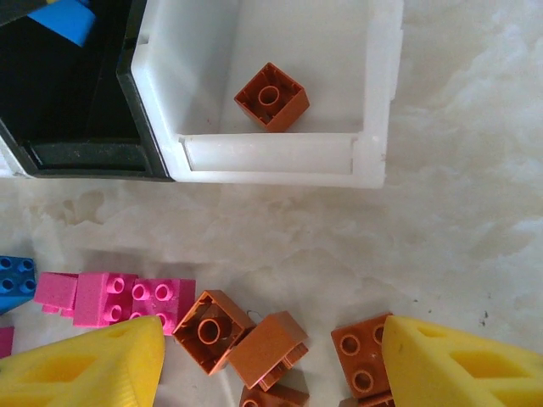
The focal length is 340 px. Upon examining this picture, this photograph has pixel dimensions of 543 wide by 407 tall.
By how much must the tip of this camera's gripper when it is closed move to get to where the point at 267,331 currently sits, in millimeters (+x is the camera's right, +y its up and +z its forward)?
(-3, -24, 67)

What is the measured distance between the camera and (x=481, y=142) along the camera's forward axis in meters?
0.181

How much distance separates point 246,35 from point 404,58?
0.112 metres

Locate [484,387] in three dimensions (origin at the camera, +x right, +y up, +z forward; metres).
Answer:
(0.037, -0.031, 0.057)

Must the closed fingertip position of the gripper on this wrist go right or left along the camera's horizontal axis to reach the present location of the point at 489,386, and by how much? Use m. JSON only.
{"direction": "right", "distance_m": 0.038}

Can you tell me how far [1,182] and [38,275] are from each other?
0.333 ft

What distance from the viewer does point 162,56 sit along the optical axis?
162 mm

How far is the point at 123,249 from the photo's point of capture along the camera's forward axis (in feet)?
0.769

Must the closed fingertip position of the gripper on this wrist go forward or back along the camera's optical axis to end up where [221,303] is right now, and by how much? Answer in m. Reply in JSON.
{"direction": "forward", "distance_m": 0.088}

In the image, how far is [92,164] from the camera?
0.215 metres

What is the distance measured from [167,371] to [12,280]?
131 mm

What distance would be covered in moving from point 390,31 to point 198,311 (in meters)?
0.164

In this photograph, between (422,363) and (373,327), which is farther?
(373,327)

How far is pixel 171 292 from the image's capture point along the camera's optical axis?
0.625 ft

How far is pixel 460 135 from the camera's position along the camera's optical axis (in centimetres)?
18.5

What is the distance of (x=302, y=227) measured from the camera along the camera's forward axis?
0.200 meters

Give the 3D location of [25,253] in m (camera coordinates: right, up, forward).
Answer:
(-0.195, -0.036, 0.261)

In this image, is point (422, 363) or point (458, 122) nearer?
point (422, 363)

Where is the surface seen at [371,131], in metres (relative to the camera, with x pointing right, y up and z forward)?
(0.044, 0.034, 0.149)

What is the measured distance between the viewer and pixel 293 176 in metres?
0.175

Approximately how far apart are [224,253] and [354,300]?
8.3cm

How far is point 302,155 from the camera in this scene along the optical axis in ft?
0.549

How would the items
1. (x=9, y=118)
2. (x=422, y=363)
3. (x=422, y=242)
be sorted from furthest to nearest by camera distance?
(x=9, y=118) > (x=422, y=242) > (x=422, y=363)

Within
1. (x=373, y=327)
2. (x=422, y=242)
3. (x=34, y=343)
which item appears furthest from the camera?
(x=34, y=343)

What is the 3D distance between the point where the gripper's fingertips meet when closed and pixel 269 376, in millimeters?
83

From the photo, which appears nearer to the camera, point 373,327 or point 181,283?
point 373,327

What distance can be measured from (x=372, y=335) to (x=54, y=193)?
0.259 metres
